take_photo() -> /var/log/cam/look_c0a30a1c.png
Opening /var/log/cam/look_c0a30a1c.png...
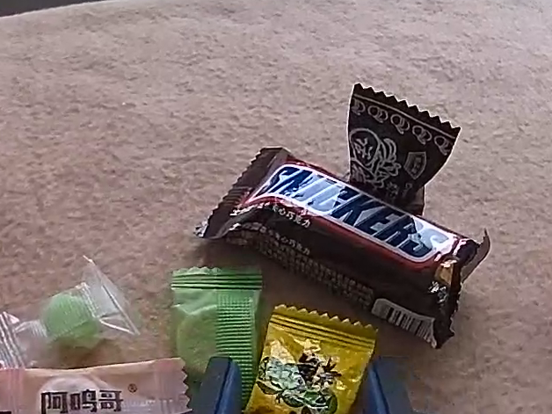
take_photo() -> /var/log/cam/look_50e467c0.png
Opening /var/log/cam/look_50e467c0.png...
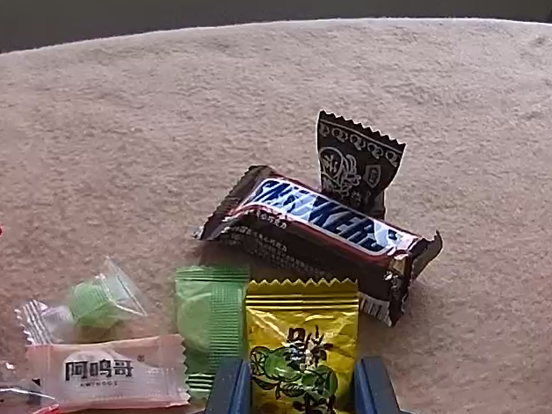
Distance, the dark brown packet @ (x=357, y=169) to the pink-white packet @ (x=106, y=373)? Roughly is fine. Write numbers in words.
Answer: ten centimetres
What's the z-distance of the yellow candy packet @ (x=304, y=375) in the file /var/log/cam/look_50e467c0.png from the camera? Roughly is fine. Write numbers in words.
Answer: twelve centimetres
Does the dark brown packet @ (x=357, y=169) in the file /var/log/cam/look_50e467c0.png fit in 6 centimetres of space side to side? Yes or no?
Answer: yes
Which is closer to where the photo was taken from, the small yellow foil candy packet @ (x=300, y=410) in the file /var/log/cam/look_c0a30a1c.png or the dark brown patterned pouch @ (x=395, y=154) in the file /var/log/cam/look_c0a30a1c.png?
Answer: the small yellow foil candy packet
